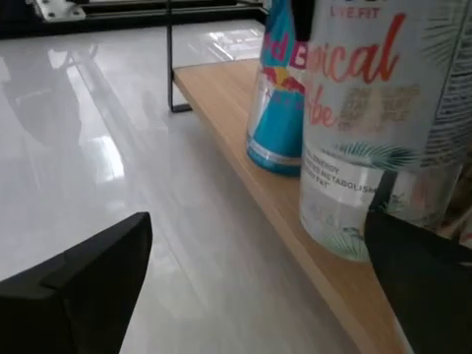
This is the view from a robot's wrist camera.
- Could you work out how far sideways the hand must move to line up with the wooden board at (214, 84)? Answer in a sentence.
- The TCP must translate sideways to align with the wooden board at (214, 84), by 24 mm left.
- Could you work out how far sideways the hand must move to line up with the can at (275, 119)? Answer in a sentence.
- The TCP must translate sideways to align with the can at (275, 119), by 16 mm right.
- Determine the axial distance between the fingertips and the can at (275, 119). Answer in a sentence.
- The gripper's remaining advance to be level with the can at (275, 119) is 83 mm.
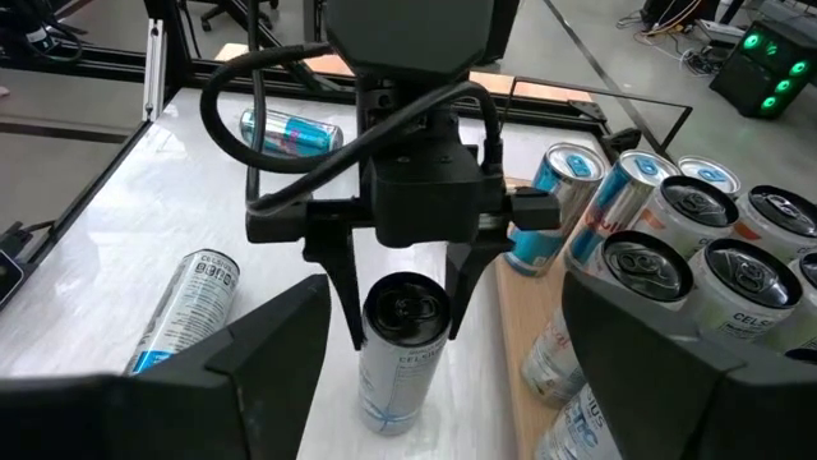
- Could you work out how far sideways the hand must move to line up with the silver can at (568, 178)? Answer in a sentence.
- The TCP must translate sideways to align with the silver can at (568, 178), by 123 mm right.
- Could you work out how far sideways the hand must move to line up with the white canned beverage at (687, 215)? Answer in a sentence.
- The TCP must translate sideways to align with the white canned beverage at (687, 215), by 186 mm right.
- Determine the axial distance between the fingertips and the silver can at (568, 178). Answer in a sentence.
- The gripper's remaining advance to be level with the silver can at (568, 178) is 237 mm.
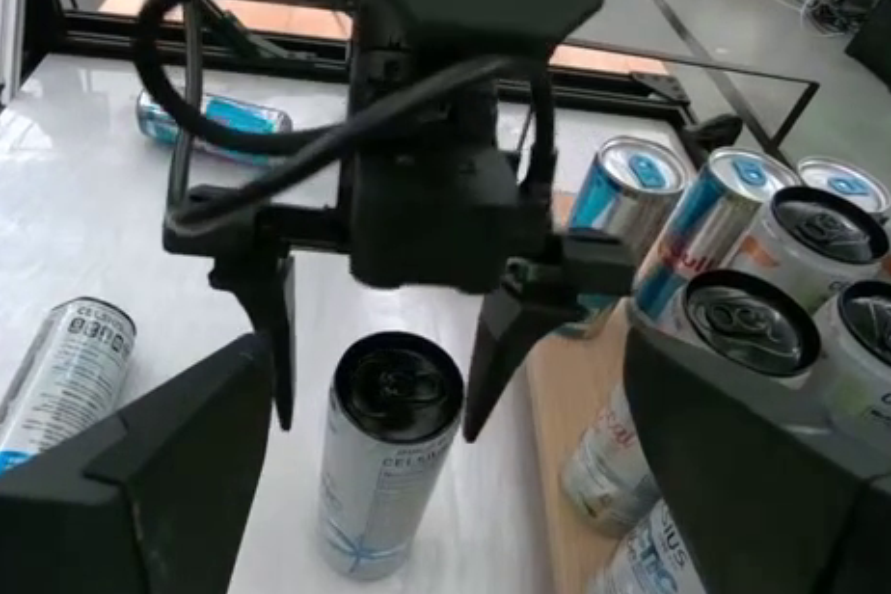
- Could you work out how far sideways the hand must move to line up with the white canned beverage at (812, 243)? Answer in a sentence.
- The TCP must translate sideways to align with the white canned beverage at (812, 243), by 188 mm right.
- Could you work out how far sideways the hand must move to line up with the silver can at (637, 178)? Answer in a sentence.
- The TCP must translate sideways to align with the silver can at (637, 178), by 127 mm right.
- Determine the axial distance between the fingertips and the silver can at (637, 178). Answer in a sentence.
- The gripper's remaining advance to be level with the silver can at (637, 178) is 244 mm.
